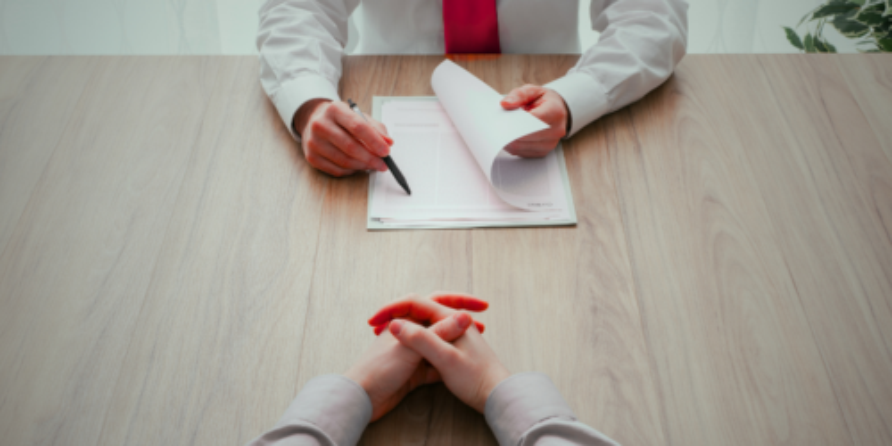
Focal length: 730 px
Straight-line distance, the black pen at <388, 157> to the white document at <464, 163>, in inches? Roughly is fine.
3
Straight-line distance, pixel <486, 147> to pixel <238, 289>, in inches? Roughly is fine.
11
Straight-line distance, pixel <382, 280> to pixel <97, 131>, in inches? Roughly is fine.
15
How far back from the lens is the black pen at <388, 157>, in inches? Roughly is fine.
30
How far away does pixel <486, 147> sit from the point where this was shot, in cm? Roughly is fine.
75
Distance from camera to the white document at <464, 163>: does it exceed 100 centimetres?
no
